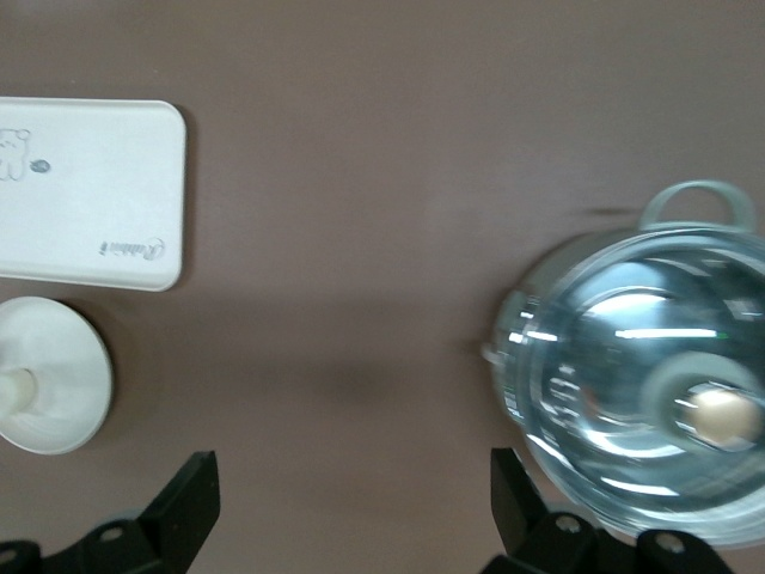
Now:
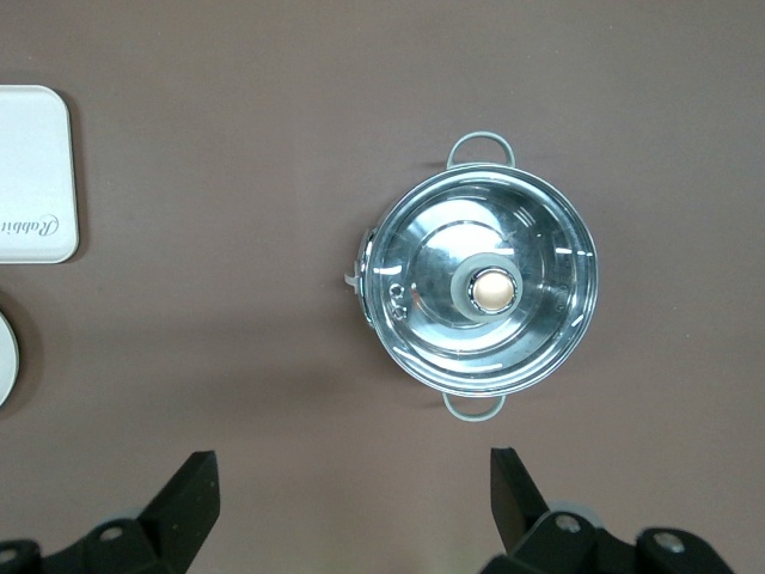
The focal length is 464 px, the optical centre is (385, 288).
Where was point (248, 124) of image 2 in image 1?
[377, 150]
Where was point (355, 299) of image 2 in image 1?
[488, 371]
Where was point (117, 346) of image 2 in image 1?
[210, 387]
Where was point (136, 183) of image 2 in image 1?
[248, 210]
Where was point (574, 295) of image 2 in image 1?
out of view
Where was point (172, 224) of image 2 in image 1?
[281, 259]
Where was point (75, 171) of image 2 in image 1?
[187, 193]
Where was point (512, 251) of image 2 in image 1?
[707, 334]
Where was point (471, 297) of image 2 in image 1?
[677, 413]
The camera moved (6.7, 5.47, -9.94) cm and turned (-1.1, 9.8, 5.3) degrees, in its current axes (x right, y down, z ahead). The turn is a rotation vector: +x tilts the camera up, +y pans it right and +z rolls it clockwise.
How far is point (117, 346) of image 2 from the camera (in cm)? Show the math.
Same point in image 1: (210, 387)
Lens distortion: small
Without the rotation = (210, 387) rotated by (1.1, -9.8, -5.3) degrees = (124, 406)
Shift in y = 406 − 346 = 60 px
Pixels from centre = 406 − 288 = 118 px
Depth = (focal length × move down − pixels from centre × move ahead) / shift = (464 × 5.47 − 118 × (-9.94)) / 60 = (2538.08 − (-1172.92)) / 60 = 3711 / 60 = 61.9 cm
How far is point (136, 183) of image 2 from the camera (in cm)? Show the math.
Same point in image 1: (248, 210)
Lens distortion: small
Without the rotation = (248, 210) rotated by (1.1, -9.8, -5.3) degrees = (148, 213)
Shift in y = 213 − 183 = 30 px
Pixels from centre = 213 − 288 = -75 px
Depth = (focal length × move down − pixels from centre × move ahead) / shift = (464 × 5.47 − (-75) × (-9.94)) / 30 = (2538.08 − 745.5) / 30 = 1792.58 / 30 = 59.8 cm
